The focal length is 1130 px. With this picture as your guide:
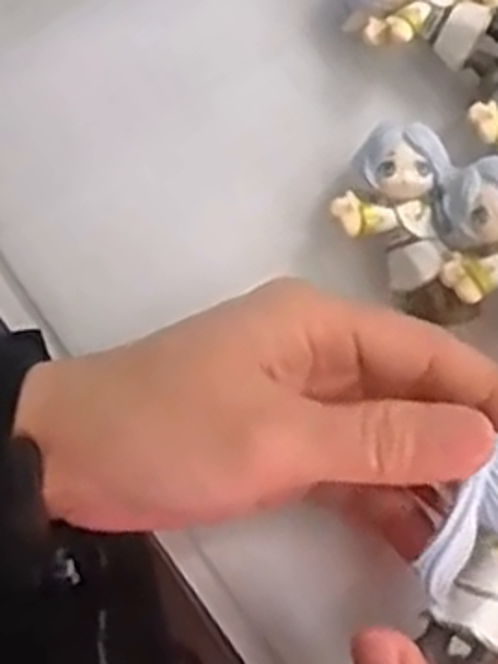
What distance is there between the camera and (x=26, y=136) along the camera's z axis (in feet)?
1.167

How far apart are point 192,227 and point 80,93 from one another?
0.059 metres

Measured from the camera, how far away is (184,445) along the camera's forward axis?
28.1cm

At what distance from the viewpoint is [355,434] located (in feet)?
0.910

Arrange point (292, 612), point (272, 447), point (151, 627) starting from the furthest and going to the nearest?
1. point (151, 627)
2. point (292, 612)
3. point (272, 447)

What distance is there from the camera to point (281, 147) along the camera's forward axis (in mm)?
360

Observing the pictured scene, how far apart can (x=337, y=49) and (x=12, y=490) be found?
0.183 metres

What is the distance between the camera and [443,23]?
353 millimetres

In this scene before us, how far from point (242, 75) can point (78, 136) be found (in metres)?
0.058

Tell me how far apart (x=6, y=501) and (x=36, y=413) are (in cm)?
2.4

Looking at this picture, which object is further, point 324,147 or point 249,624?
point 324,147

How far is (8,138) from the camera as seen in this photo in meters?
0.355

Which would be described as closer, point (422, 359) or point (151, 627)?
point (422, 359)

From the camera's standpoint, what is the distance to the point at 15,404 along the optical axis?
11.35 inches

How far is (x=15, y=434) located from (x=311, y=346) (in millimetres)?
77

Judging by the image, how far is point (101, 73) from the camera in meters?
0.364

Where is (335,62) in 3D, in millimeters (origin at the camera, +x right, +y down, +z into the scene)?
(29, -90, 374)

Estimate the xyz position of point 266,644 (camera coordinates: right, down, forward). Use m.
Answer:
(0.004, 0.083, 0.323)

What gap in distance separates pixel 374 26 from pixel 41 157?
114 millimetres

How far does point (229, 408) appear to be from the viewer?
278 mm

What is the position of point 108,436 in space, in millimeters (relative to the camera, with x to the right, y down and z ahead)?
(-34, 25, 282)

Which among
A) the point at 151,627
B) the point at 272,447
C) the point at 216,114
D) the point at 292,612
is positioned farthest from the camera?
the point at 151,627

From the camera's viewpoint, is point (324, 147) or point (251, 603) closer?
point (251, 603)
